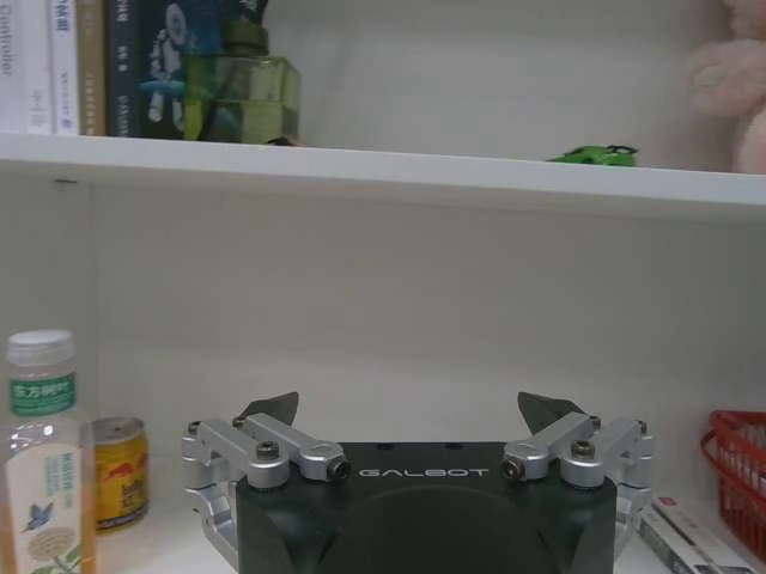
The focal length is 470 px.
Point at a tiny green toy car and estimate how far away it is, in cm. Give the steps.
Position in the image: (595, 154)
Edge pixels: (567, 153), (636, 156)
Size in pixels = √((636 - 567)² + (156 - 153)²) = 69 px
Physical size ≈ 4.9 cm
Distance from the camera = focal length · physical size / size in pixels = 470 · 4.9 / 69 = 33.4 cm
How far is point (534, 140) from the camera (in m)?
0.516
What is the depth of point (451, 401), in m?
0.560
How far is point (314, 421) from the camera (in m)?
0.571
